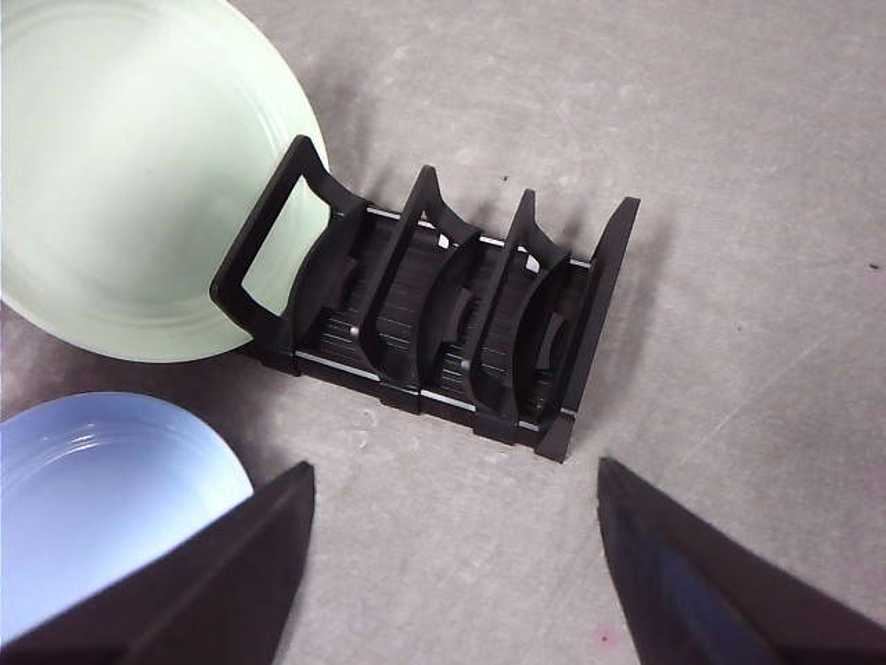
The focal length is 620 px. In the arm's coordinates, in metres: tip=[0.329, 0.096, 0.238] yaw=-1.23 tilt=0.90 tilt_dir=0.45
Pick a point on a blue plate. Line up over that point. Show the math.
Blue plate: pixel (97, 499)
Going straight down, the gripper lands at: (510, 606)
Error right in the picture ≈ -0.219 m
Error up in the picture ≈ 0.052 m
Picture right, in the arm's axes = (cos(yaw), sin(yaw)) = (cos(-1.23), sin(-1.23)) = (0.334, -0.942)
Picture up, in the arm's axes = (-sin(yaw), cos(yaw)) = (0.942, 0.334)
Move = error right × picture right + error up × picture up = -0.219 × (0.334, -0.942) + 0.052 × (0.942, 0.334) = (-0.024, 0.224) m
Goal = tip + move = (0.329, 0.096) + (-0.024, 0.224) = (0.305, 0.320) m
Distance to move = √((-0.024)² + 0.224²) = 0.225 m
Lined up to begin with (within 0.02 m)? 0.225 ≥ 0.02, so no
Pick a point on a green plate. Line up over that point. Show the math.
Green plate: pixel (126, 180)
Going straight down, the gripper lands at: (510, 606)
Error right in the picture ≈ -0.188 m
Error up in the picture ≈ 0.195 m
Picture right, in the arm's axes = (cos(yaw), sin(yaw)) = (cos(-1.23), sin(-1.23)) = (0.334, -0.942)
Picture up, in the arm's axes = (-sin(yaw), cos(yaw)) = (0.942, 0.334)
Move = error right × picture right + error up × picture up = -0.188 × (0.334, -0.942) + 0.195 × (0.942, 0.334) = (0.121, 0.242) m
Goal = tip + move = (0.329, 0.096) + (0.121, 0.242) = (0.450, 0.338) m
Distance to move = √(0.121² + 0.242²) = 0.271 m
Lined up to begin with (within 0.02 m)? 0.271 ≥ 0.02, so no
